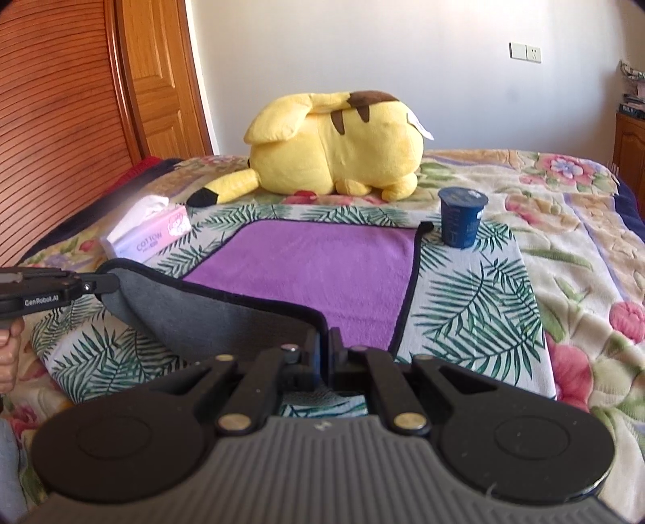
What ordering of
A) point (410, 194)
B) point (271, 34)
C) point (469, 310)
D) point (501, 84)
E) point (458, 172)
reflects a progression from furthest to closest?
point (271, 34), point (501, 84), point (458, 172), point (410, 194), point (469, 310)

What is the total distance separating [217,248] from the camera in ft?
1.416

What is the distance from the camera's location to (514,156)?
653mm

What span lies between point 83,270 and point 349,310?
0.549 metres

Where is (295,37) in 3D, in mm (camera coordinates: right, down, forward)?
(-156, -1230, 1265)

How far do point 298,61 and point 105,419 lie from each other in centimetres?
173.7

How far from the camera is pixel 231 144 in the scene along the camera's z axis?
1816mm

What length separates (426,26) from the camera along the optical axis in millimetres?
1027

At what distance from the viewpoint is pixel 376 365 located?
8.3cm

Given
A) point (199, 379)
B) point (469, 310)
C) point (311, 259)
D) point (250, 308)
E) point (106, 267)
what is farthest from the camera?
point (311, 259)

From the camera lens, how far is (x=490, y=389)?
6.4 centimetres

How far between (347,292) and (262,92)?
5.403 ft

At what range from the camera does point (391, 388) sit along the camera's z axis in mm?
69

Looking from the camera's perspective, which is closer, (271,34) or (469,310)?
(469,310)

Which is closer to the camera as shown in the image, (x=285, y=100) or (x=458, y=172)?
(x=285, y=100)

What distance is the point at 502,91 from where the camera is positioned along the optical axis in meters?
1.076

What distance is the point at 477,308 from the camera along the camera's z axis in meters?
0.274

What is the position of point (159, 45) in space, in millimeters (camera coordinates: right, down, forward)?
(-970, -1290, 1195)

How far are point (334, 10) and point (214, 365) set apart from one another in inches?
66.38

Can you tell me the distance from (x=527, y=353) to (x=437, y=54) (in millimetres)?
1449

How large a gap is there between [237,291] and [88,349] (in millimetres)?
214

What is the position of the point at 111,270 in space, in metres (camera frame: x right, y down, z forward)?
(-0.199, 0.005, 0.227)
